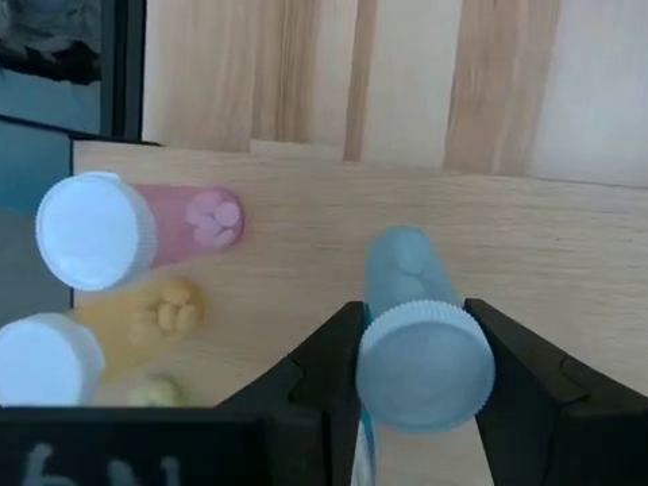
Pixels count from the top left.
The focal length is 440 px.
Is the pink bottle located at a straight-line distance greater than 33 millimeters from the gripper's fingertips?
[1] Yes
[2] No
[1] Yes

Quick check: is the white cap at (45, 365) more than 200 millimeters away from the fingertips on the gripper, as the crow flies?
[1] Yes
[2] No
[2] No

